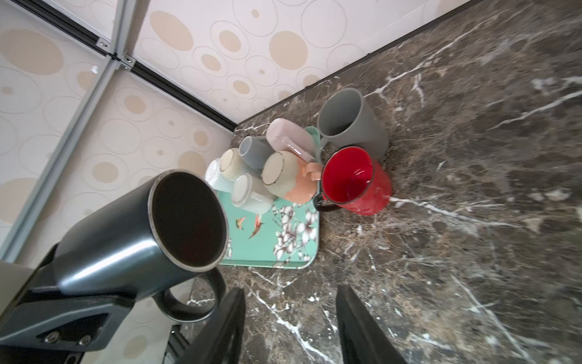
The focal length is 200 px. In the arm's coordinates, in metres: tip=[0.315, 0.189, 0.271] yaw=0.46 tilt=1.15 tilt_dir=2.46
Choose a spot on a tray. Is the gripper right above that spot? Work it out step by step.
Tray: at (283, 244)
Spot straight below the gripper: (428, 298)
Offset right in the image ~ -0.252 m
Offset up in the image ~ 0.105 m
Image right, in the arm's axes = (cos(yaw), sin(yaw)) = (cos(0.46), sin(0.46)) = (0.896, 0.444)
Image up, in the arm's axes = (-sin(yaw), cos(yaw)) = (-0.444, 0.896)
Move = offset right * image right + offset up * image up = -0.252 * (0.896, 0.444) + 0.105 * (-0.444, 0.896) = (-0.272, -0.018) m
Goal = tip + move = (0.315, 0.189) + (-0.272, -0.018) = (0.043, 0.171) m
Length of the move = sqrt((-0.272)**2 + (-0.018)**2) = 0.273 m
Lined up (within 0.02 m)? 0.273 >= 0.02, so no
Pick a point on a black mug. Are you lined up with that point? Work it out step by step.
Black mug: at (154, 239)
Spot straight below the gripper: (428, 298)
Offset right in the image ~ -0.072 m
Offset up in the image ~ 0.030 m
Image right, in the arm's axes = (cos(yaw), sin(yaw)) = (cos(0.46), sin(0.46)) = (0.896, 0.444)
Image up, in the arm's axes = (-sin(yaw), cos(yaw)) = (-0.444, 0.896)
Move = offset right * image right + offset up * image up = -0.072 * (0.896, 0.444) + 0.030 * (-0.444, 0.896) = (-0.078, -0.005) m
Goal = tip + move = (0.315, 0.189) + (-0.078, -0.005) = (0.237, 0.184) m
Length of the move = sqrt((-0.078)**2 + (-0.005)**2) = 0.078 m
Lined up (within 0.02 m)? 0.078 >= 0.02, so no
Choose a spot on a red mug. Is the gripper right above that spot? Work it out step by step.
Red mug: at (356, 186)
Spot straight below the gripper: (428, 298)
Offset right in the image ~ -0.062 m
Offset up in the image ~ 0.170 m
Image right, in the arm's axes = (cos(yaw), sin(yaw)) = (cos(0.46), sin(0.46)) = (0.896, 0.444)
Image up, in the arm's axes = (-sin(yaw), cos(yaw)) = (-0.444, 0.896)
Move = offset right * image right + offset up * image up = -0.062 * (0.896, 0.444) + 0.170 * (-0.444, 0.896) = (-0.131, 0.125) m
Goal = tip + move = (0.315, 0.189) + (-0.131, 0.125) = (0.184, 0.314) m
Length of the move = sqrt((-0.131)**2 + 0.125**2) = 0.181 m
Lined up (within 0.02 m)? 0.181 >= 0.02, so no
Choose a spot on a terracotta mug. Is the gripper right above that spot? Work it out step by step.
Terracotta mug: at (289, 176)
Spot straight below the gripper: (428, 298)
Offset right in the image ~ -0.154 m
Offset up in the image ~ 0.194 m
Image right, in the arm's axes = (cos(yaw), sin(yaw)) = (cos(0.46), sin(0.46)) = (0.896, 0.444)
Image up, in the arm's axes = (-sin(yaw), cos(yaw)) = (-0.444, 0.896)
Move = offset right * image right + offset up * image up = -0.154 * (0.896, 0.444) + 0.194 * (-0.444, 0.896) = (-0.224, 0.105) m
Goal = tip + move = (0.315, 0.189) + (-0.224, 0.105) = (0.091, 0.294) m
Length of the move = sqrt((-0.224)**2 + 0.105**2) = 0.247 m
Lined up (within 0.02 m)? 0.247 >= 0.02, so no
